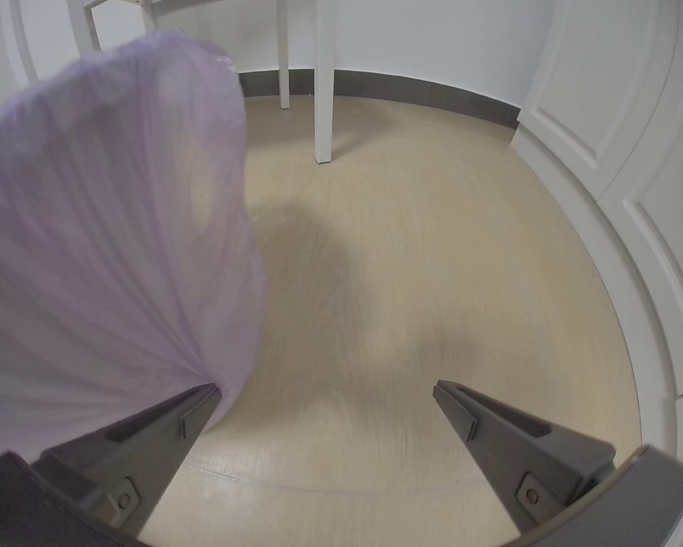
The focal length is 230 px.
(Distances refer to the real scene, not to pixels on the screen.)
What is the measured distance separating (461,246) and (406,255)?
95mm

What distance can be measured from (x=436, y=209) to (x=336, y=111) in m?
0.469

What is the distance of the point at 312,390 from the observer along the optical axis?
20.5 centimetres

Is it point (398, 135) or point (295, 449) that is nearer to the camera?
point (295, 449)

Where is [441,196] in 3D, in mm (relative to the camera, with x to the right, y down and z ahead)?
(183, -139, 392)

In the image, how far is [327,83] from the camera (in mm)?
304

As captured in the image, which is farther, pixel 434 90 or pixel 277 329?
pixel 434 90

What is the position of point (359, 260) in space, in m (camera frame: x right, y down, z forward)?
(0.023, -0.016, 0.296)

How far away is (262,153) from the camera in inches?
17.15

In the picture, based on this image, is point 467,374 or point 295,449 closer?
point 295,449

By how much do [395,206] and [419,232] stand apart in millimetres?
61

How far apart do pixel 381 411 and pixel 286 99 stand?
785 mm

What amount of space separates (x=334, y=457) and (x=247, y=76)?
1028 millimetres

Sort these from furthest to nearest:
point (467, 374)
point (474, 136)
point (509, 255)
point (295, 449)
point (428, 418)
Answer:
point (474, 136), point (509, 255), point (467, 374), point (428, 418), point (295, 449)

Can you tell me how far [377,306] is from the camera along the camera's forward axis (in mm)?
261

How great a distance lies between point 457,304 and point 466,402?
21.8 centimetres

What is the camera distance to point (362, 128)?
53.4 centimetres

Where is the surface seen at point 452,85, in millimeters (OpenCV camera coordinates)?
(404, -659, 639)

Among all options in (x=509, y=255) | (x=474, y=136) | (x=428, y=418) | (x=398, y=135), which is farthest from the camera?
(x=474, y=136)

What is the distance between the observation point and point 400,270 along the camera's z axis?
0.292m

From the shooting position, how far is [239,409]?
188mm

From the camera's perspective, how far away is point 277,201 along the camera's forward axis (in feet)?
1.152

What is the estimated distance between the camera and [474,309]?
0.879 ft
